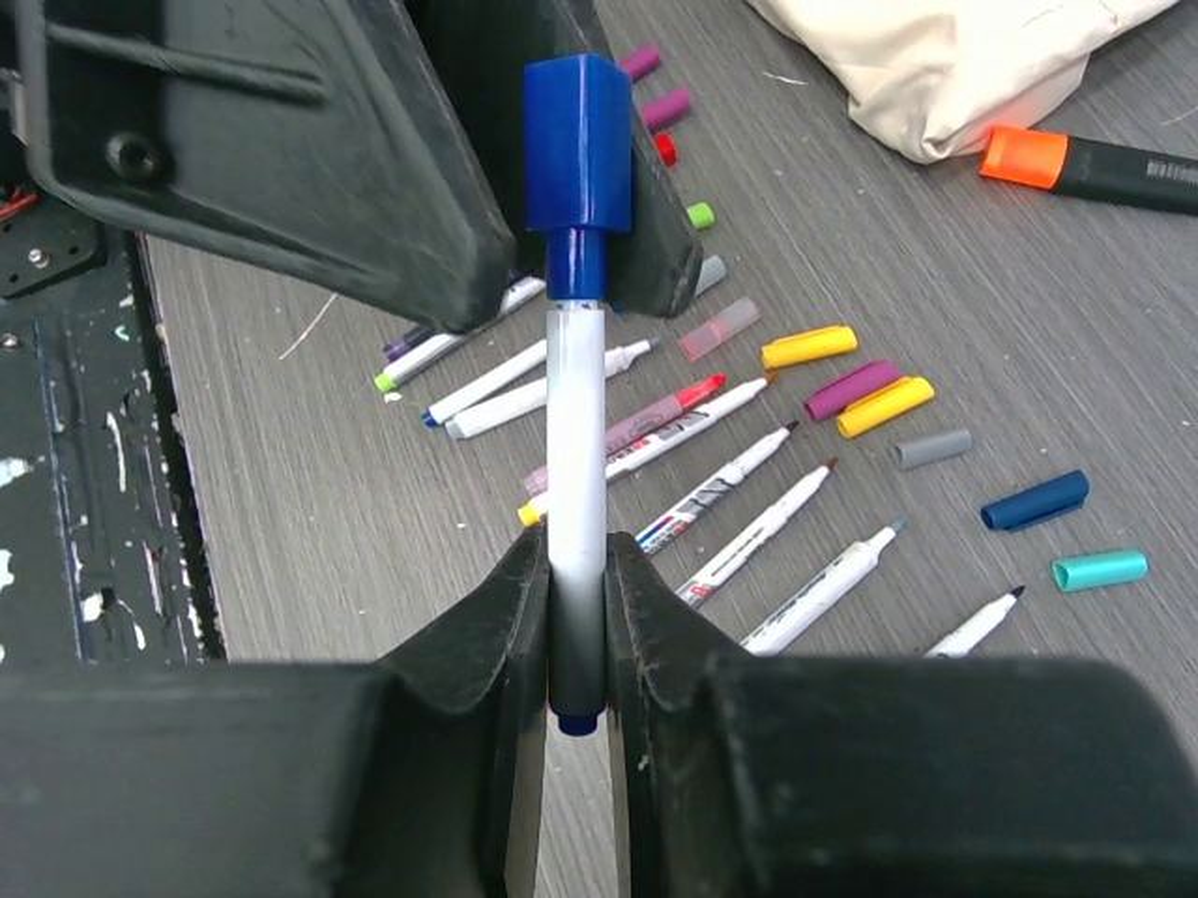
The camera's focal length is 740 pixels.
| gripper opening for the blue cap located at (577,143) | 0.6 inches |
| Euclidean distance the thin white pen located at (577,431) to the blue cap located at (577,143) | 1.6 inches |
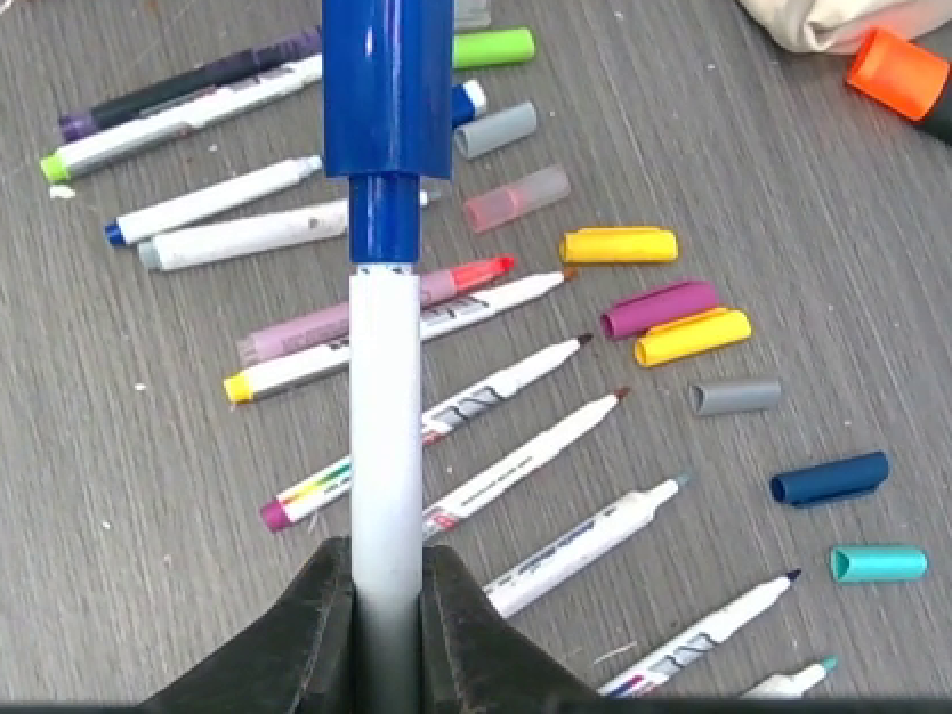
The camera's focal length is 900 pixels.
| Euclidean distance the thin white pen located at (386,377) to the orange cap located at (900,74) | 13.3 inches |
